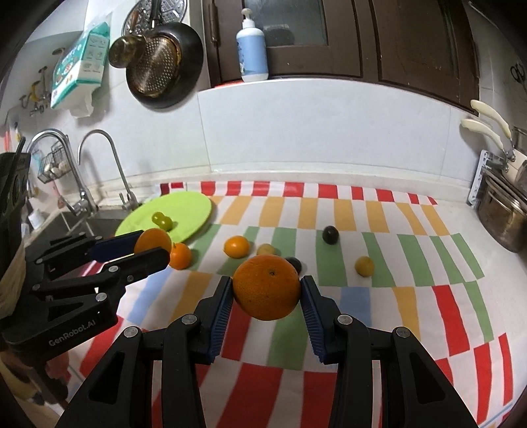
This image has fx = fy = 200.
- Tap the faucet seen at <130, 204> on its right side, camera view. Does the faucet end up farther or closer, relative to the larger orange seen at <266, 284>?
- Farther
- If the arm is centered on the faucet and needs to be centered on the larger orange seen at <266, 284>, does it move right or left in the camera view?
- Right
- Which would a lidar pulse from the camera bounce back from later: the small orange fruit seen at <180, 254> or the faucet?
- The faucet
